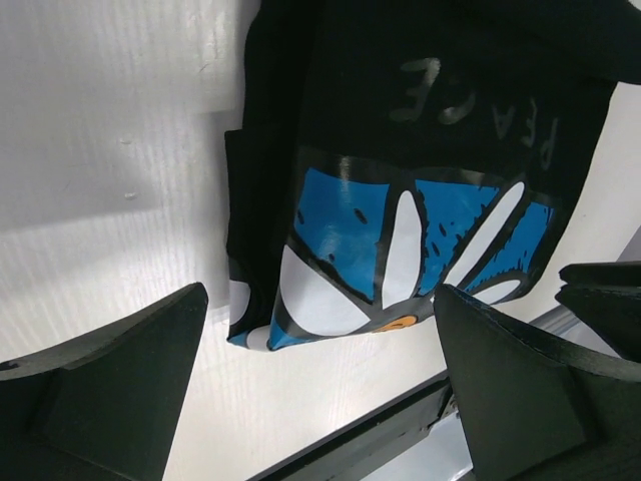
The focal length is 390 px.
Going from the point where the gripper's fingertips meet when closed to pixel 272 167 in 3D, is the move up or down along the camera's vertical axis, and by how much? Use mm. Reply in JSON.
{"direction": "up", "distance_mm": 53}

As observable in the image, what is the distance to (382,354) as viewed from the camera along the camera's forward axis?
1.163 feet

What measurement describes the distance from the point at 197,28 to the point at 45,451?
0.428 ft

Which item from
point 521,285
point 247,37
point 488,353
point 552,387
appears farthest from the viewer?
point 521,285

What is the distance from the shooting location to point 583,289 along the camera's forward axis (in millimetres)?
259

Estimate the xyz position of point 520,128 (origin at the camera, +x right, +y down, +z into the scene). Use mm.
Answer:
(106, -64, 198)

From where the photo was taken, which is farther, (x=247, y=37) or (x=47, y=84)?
(x=247, y=37)

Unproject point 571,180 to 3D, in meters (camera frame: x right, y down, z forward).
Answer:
(0.165, -0.047, 0.245)

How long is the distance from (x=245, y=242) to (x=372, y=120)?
0.264 ft

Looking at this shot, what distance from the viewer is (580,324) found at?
69.4cm

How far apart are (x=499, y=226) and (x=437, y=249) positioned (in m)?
0.051

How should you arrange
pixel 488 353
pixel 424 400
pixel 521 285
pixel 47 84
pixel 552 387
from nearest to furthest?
pixel 552 387 → pixel 488 353 → pixel 47 84 → pixel 521 285 → pixel 424 400

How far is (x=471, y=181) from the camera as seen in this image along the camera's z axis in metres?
0.191

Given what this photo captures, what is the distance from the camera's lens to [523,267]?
0.258m

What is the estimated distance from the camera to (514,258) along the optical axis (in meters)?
0.244

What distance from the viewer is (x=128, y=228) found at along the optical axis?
6.49 inches

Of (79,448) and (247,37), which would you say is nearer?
(79,448)

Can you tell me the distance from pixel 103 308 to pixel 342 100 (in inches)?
5.47

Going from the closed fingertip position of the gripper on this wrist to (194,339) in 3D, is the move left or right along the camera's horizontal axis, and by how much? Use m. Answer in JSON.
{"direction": "left", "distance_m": 0.040}

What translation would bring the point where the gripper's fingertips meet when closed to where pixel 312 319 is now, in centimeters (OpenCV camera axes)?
(0.1, 1.2, 2.6)

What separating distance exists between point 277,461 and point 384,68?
35.8cm

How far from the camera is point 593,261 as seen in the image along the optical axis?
21.60 inches

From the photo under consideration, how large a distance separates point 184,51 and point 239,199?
0.059 meters

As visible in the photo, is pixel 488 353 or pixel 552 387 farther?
pixel 488 353

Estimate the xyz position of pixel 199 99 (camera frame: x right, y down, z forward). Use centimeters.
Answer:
(-4.3, -5.9, 14.9)

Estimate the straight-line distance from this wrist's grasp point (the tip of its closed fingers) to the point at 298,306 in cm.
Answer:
1.9

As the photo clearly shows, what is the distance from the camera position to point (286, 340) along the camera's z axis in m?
0.176
